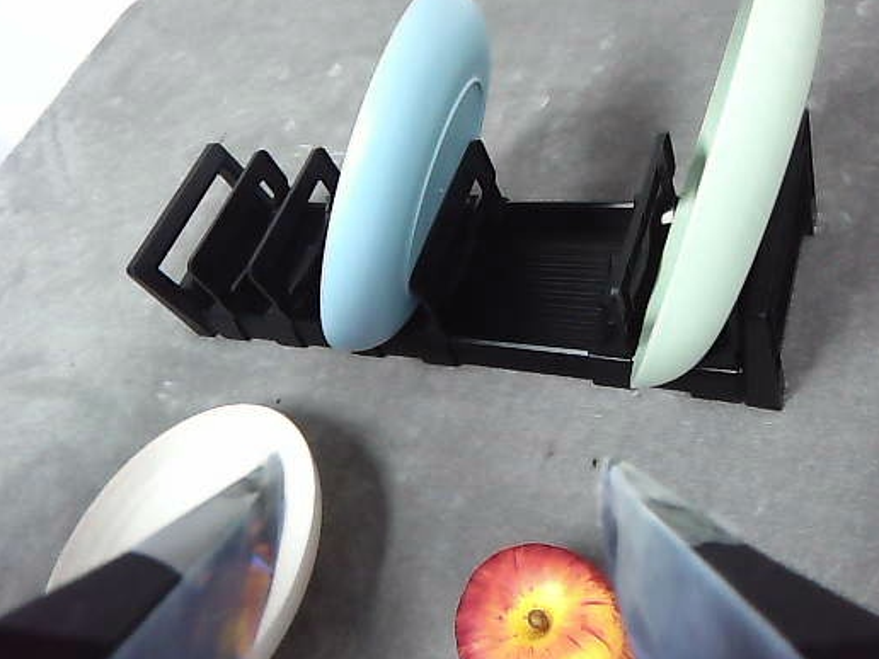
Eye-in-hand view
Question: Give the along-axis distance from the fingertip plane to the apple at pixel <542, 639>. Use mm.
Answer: roughly 115 millimetres

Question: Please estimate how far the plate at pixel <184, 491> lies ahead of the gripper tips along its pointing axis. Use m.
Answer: roughly 0.292 metres

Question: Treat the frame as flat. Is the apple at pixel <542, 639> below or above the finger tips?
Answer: below

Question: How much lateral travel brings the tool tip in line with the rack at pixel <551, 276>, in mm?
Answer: right by 65 millimetres

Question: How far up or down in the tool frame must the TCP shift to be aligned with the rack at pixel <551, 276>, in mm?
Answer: down by 62 millimetres

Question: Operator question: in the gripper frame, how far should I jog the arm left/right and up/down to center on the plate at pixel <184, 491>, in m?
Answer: left by 0.159 metres, then down by 0.190 metres

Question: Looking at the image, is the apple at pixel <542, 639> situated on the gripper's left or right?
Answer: right

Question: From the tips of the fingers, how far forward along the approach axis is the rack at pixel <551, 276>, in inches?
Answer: roughly 12.8 inches

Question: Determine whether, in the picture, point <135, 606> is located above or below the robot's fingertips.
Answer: below

